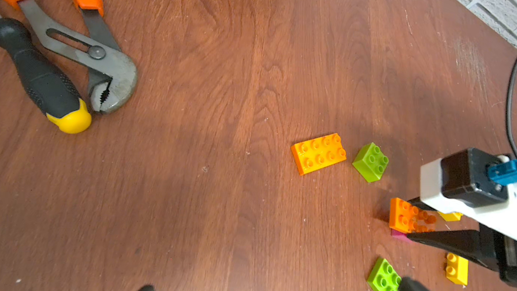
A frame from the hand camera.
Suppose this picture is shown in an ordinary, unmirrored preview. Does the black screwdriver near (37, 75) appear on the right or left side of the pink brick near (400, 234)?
left

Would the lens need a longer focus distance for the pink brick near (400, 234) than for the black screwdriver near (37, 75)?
yes

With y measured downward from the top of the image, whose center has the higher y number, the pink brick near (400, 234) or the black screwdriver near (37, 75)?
the pink brick

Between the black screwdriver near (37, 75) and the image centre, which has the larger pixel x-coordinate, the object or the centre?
the centre

